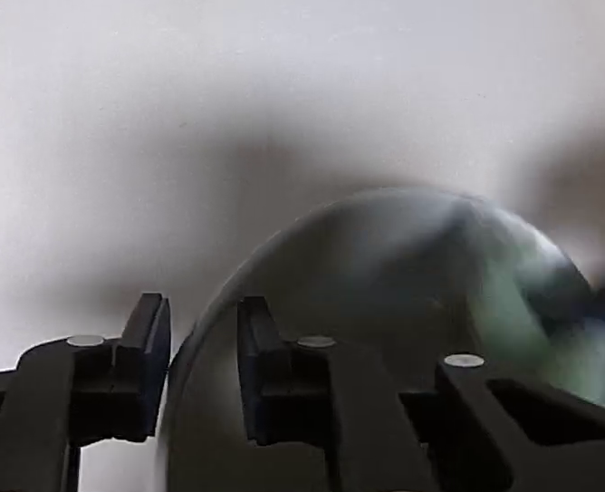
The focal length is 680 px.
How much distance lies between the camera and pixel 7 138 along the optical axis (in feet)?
0.76

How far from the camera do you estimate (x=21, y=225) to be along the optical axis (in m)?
0.23

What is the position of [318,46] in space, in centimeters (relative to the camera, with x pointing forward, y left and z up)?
(30.0, -0.8, 9.1)

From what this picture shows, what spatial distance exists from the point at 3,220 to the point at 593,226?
295 millimetres

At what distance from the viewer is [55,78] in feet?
0.81

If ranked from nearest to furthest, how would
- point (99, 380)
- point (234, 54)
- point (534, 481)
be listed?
point (534, 481), point (99, 380), point (234, 54)

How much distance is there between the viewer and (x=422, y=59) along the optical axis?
32.5 centimetres

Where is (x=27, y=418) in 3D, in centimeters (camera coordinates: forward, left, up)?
(7.9, 3.4, -2.3)

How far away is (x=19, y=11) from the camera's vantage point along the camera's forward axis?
0.804 ft

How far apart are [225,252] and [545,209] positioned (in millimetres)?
175

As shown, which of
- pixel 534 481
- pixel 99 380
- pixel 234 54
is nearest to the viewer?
pixel 534 481

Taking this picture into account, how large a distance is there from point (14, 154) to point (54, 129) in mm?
19

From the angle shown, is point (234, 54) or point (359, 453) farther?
point (234, 54)

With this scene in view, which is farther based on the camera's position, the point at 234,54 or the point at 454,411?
the point at 234,54

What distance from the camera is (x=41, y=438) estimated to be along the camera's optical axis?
7.5cm

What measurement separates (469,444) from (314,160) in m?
0.21

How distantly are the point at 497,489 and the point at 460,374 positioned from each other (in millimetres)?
24

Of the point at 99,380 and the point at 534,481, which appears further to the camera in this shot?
the point at 99,380

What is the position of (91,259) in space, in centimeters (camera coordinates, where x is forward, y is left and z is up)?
(23.6, 7.6, -0.6)

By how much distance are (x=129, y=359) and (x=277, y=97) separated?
0.20m

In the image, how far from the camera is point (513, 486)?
0.07 m

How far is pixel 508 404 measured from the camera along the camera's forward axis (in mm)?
91

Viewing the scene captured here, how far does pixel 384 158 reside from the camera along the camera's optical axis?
0.30 metres
